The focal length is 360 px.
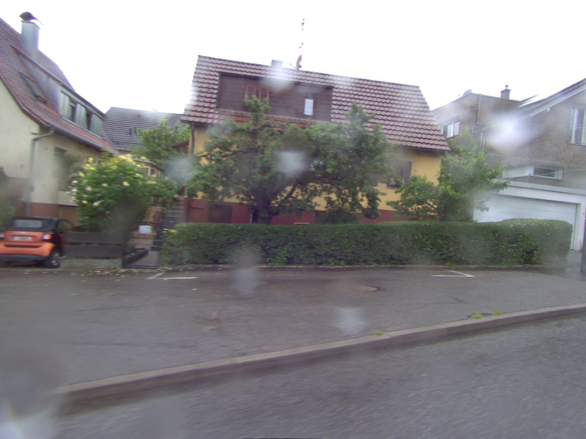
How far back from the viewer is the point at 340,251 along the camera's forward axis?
10.8 metres

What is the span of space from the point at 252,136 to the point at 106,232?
490 centimetres

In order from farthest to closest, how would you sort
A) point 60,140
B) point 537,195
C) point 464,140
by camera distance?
point 537,195
point 464,140
point 60,140

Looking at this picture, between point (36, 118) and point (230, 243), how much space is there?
8734mm

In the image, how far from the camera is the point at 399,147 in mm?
14564

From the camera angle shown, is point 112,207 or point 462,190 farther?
point 462,190

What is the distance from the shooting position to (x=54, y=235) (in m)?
10.7

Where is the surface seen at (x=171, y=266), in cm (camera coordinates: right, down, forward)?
(-344, 128, 1011)

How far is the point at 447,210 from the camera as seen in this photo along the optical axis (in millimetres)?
11402

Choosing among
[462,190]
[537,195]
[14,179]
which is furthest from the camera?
[537,195]

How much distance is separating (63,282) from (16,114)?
9.17 metres

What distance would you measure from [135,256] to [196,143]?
4.64m

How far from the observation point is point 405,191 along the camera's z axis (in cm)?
1217

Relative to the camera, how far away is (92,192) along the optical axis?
31.3ft

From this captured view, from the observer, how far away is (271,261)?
34.5 feet

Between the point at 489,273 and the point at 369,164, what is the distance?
13.4 feet

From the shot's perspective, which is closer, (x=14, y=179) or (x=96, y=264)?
(x=96, y=264)

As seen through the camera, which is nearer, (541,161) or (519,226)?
(519,226)

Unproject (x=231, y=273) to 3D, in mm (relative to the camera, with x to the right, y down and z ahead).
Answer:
(-1465, 1224, 8534)

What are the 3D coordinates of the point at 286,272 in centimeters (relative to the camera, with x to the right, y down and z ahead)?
(-16, 125, 877)

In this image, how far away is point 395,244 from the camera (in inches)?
434

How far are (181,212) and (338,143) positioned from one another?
7124 mm

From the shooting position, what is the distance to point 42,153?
13.2 meters
